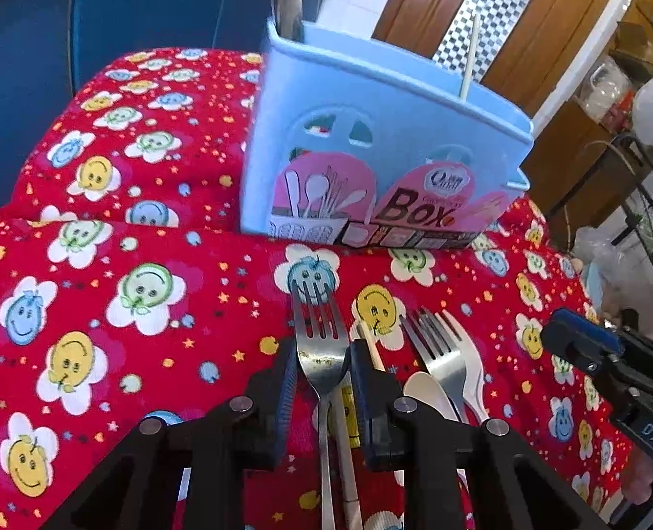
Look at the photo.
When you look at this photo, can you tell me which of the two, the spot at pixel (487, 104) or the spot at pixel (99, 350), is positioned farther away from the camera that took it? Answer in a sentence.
In terms of distance to the camera, between the spot at pixel (487, 104) and the spot at pixel (99, 350) the larger belongs to the spot at pixel (487, 104).
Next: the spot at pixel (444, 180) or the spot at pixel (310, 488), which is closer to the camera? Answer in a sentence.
Of the two, the spot at pixel (444, 180) and the spot at pixel (310, 488), the one nearest the camera is the spot at pixel (310, 488).
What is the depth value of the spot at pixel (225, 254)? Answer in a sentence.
Measured from the camera, the spot at pixel (225, 254) is 153 mm away.
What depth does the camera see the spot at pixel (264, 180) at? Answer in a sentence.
The distance between the lens and the spot at pixel (264, 180) is 140 mm.
